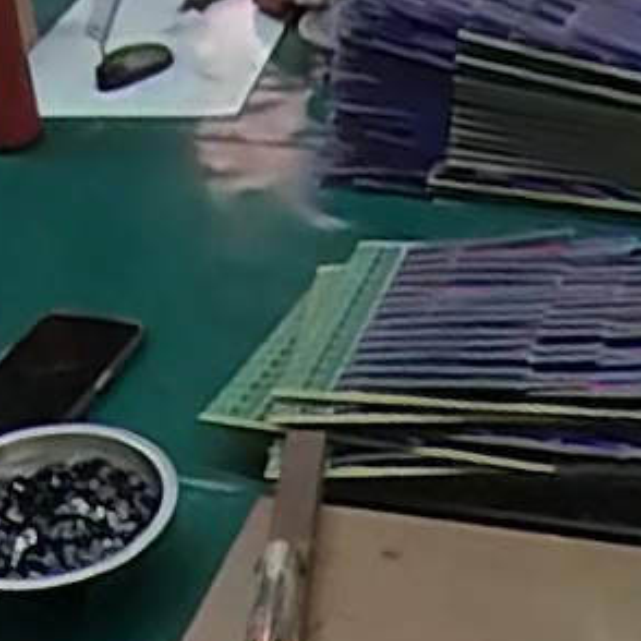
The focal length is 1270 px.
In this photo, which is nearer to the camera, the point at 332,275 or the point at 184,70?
the point at 332,275

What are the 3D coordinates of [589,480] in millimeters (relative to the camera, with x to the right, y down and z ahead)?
(127, 76, 605)

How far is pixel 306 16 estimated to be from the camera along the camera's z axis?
4.041 ft

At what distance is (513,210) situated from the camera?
0.89m

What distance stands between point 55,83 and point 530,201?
515 millimetres

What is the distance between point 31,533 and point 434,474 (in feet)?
0.66

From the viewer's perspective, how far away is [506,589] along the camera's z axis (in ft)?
1.75

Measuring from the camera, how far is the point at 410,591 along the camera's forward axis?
54.4 centimetres

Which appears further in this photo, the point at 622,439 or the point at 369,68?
the point at 369,68

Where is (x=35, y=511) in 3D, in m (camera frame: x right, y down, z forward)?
(-0.144, 0.097, 0.633)

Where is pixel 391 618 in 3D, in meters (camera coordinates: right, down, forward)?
(0.030, 0.125, 0.530)

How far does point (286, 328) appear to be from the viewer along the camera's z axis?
74.3 centimetres

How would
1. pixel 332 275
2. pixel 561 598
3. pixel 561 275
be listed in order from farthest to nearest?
pixel 332 275, pixel 561 275, pixel 561 598

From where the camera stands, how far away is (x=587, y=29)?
2.935 ft

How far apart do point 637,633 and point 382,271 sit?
0.972 feet

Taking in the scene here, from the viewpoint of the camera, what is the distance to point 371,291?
74.3 cm

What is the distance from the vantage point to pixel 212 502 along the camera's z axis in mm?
677

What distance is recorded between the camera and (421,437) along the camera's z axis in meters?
0.63

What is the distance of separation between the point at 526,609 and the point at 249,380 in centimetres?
23.1

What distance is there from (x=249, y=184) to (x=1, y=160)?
0.693 ft

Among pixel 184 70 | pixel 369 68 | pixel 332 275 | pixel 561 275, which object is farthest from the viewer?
pixel 184 70

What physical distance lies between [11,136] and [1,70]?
55 millimetres
